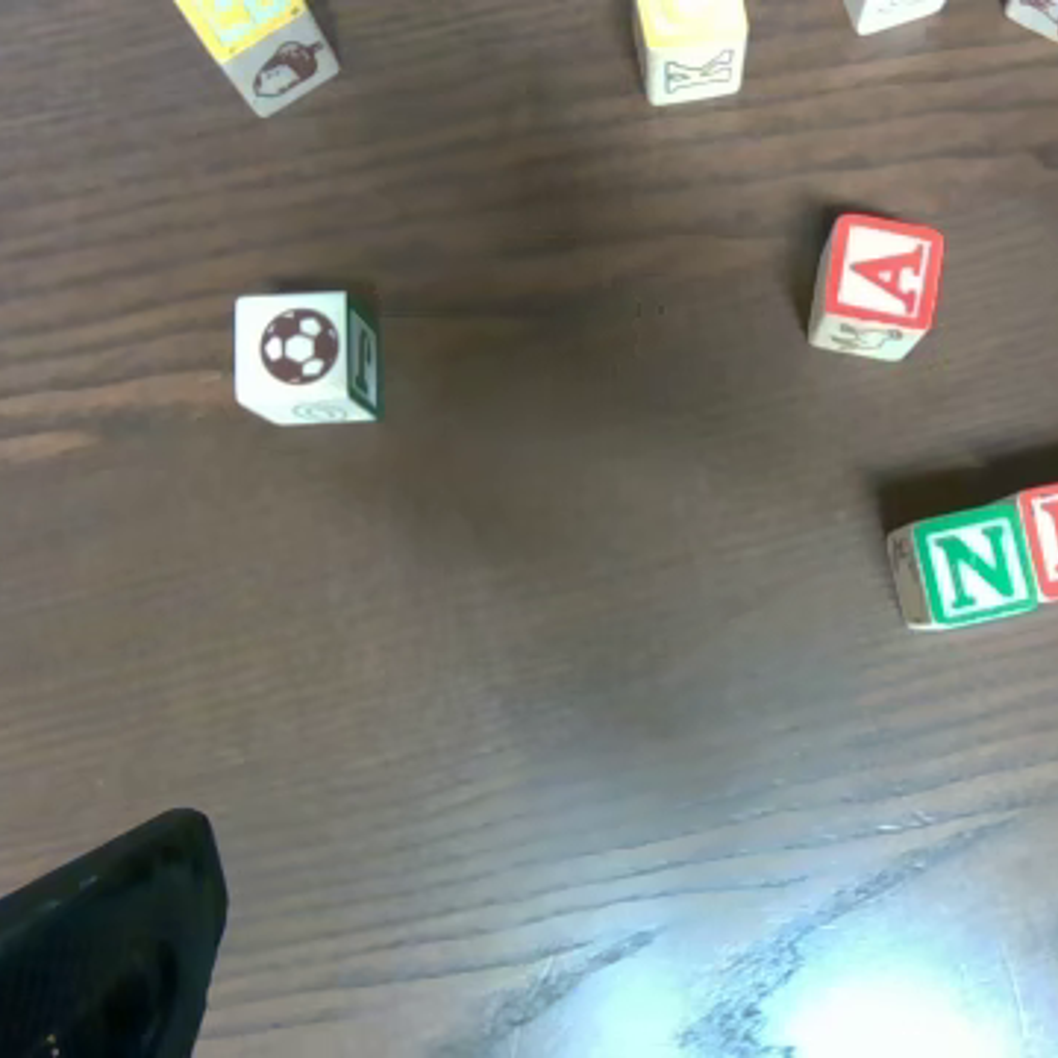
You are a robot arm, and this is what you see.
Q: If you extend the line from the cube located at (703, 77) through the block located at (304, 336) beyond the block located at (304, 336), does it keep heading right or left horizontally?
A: left
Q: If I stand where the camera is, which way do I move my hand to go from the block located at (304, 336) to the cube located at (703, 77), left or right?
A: right
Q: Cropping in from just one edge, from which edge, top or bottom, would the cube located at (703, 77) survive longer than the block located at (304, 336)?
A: bottom
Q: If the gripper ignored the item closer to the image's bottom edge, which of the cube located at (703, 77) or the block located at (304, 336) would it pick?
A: the cube
